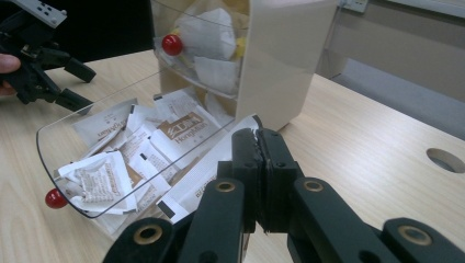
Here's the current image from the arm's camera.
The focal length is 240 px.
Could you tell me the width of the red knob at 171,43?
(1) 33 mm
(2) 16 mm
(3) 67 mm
2
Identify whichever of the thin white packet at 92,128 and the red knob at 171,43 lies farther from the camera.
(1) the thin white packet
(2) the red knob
1
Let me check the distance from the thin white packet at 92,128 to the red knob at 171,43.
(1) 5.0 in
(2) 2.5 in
1
